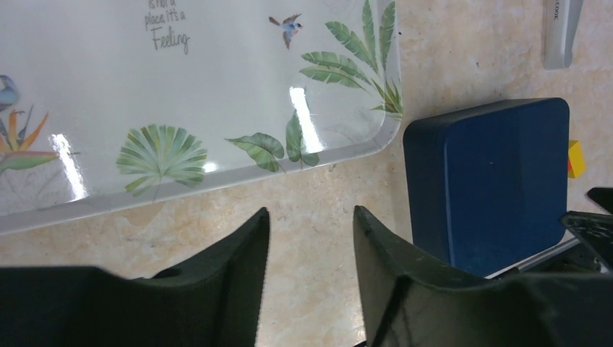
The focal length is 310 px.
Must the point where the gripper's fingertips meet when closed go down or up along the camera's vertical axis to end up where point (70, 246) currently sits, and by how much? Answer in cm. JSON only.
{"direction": "down", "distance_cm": 4.3}

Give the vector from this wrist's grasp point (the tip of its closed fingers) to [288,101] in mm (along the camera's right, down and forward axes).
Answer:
(-23, -88, 151)

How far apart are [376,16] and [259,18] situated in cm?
12.2

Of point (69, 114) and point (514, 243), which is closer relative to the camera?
point (69, 114)

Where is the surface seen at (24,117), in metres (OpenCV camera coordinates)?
(-0.217, -0.042, 0.233)

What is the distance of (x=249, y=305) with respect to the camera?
0.316ft

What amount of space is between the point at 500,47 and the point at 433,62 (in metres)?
0.106

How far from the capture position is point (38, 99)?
234 millimetres

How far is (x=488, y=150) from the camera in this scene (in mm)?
325

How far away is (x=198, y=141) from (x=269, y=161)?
6.8 cm

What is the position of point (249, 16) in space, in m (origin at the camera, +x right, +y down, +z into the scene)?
(-0.055, -0.139, 0.274)

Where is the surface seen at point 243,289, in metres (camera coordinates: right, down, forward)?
(-0.020, 0.033, 0.090)

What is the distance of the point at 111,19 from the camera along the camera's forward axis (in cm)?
24.0

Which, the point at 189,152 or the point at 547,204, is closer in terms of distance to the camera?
the point at 189,152

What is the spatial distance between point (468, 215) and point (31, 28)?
413 mm

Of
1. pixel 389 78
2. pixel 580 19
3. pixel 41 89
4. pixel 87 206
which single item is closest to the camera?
pixel 41 89

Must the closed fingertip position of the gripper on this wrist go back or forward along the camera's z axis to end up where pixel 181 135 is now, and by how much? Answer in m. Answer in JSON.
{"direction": "forward", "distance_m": 0.123}

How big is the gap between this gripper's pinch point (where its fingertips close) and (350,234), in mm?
220

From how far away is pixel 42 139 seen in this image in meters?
0.239

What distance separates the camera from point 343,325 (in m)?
0.377

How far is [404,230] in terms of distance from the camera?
1.259ft

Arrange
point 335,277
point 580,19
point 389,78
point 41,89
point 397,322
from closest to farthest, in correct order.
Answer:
point 397,322, point 41,89, point 389,78, point 335,277, point 580,19

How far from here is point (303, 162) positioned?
1.039ft

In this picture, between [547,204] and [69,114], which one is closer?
[69,114]

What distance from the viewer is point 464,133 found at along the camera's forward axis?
31.0 centimetres

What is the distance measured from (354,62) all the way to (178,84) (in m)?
0.170

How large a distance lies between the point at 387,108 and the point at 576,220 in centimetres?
19.4
